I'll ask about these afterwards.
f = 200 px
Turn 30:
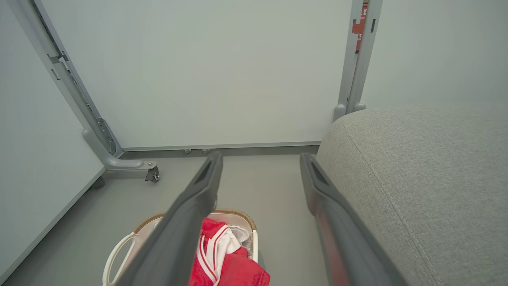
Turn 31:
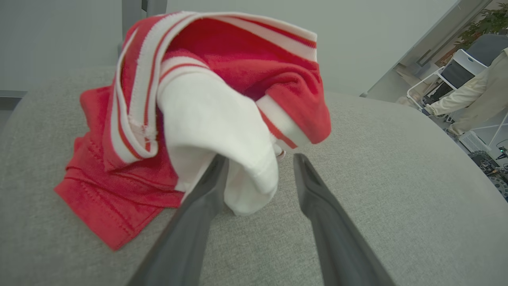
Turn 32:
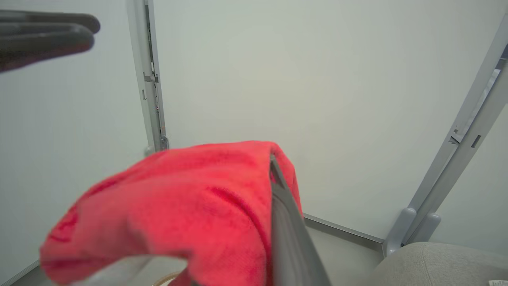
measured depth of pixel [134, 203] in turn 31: 0.125 m
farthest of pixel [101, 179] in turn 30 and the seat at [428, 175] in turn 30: pixel [101, 179] in turn 30
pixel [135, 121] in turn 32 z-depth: 0.680 m
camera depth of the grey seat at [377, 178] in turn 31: 0.251 m
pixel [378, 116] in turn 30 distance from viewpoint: 0.391 m
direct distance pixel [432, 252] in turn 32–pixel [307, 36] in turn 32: 0.562 m
